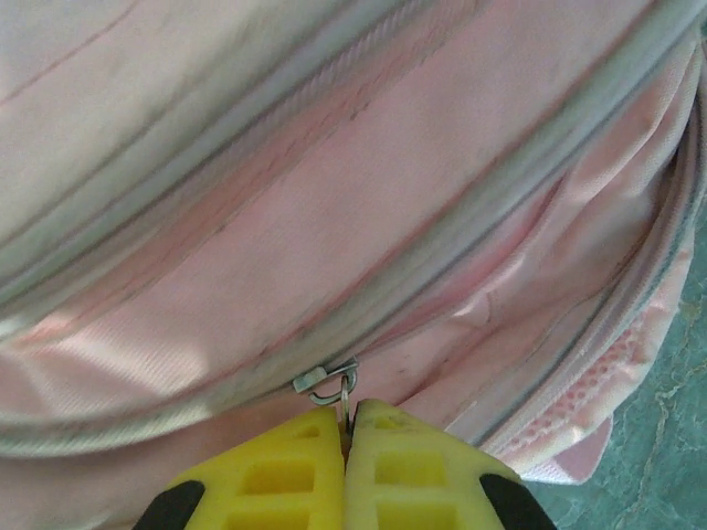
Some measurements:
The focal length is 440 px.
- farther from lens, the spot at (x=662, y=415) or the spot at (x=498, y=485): The spot at (x=662, y=415).
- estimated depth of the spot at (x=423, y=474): 71 mm.
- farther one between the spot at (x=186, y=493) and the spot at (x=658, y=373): The spot at (x=658, y=373).
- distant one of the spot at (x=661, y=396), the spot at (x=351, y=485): The spot at (x=661, y=396).
